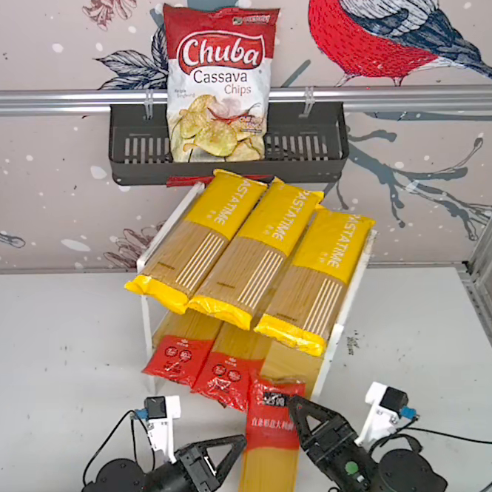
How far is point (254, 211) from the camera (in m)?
0.831
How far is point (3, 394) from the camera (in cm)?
103.8
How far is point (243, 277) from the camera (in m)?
0.732
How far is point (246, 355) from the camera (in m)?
0.863
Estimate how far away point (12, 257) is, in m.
1.251
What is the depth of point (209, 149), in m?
0.886
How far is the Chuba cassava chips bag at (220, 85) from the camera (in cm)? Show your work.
Opposite edges: (218, 163), (221, 7)
True size ≈ 24.4 cm
Size in the image = √((221 - 218)² + (163 - 7)²) = 156 px
Focal length ≈ 540 px
Distance = focal length × true size / size in the image = 540 × 24.4 / 156 = 84.5 cm
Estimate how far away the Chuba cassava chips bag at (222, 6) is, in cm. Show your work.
Opposite edges: (163, 3), (280, 9)
True size ≈ 18.6 cm
Size in the image = √((280 - 163)² + (9 - 3)²) = 117 px
Distance = focal length × true size / size in the image = 540 × 18.6 / 117 = 85.8 cm
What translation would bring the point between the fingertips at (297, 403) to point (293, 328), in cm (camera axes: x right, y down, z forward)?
-2.2, -10.9, -8.6
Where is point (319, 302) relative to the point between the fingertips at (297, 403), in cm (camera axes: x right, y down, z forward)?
1.8, -14.1, -5.9
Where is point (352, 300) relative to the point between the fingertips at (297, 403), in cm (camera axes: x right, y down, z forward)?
6.1, -14.5, -5.7
